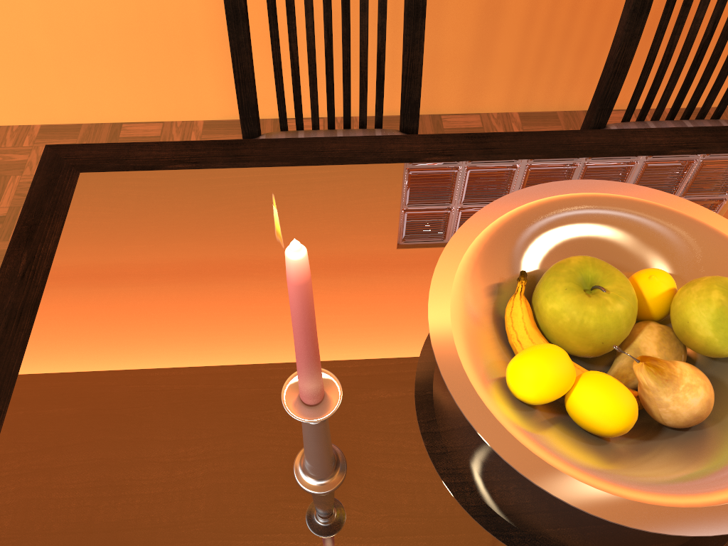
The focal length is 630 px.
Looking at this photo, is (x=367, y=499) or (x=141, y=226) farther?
(x=141, y=226)

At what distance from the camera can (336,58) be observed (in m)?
1.54

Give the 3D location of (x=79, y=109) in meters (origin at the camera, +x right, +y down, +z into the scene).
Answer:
(-0.73, -0.42, 1.61)

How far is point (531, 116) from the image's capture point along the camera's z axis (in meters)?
1.69

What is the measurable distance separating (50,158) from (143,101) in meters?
0.94

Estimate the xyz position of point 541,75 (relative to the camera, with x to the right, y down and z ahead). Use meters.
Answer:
(0.45, -0.51, 1.61)

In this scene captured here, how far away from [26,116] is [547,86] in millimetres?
1349

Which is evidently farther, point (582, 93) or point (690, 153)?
point (582, 93)

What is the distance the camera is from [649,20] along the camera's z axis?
4.95 ft

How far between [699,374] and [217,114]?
4.66 feet

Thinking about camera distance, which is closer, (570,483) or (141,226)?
(570,483)

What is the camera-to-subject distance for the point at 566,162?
74 centimetres

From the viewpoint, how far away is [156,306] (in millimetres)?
612

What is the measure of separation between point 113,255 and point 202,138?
104 cm

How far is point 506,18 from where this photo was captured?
58.4 inches

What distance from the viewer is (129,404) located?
0.55 metres

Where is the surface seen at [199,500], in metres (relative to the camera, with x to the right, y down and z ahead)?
(-0.13, 0.18, 0.50)

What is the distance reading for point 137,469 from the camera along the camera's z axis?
515mm

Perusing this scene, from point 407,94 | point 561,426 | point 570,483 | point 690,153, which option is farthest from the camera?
point 407,94

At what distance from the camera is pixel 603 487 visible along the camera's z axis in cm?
44

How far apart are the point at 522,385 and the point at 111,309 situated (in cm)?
39

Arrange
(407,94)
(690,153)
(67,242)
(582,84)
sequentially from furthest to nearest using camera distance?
(582,84)
(407,94)
(690,153)
(67,242)

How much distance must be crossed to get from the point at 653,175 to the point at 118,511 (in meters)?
0.65
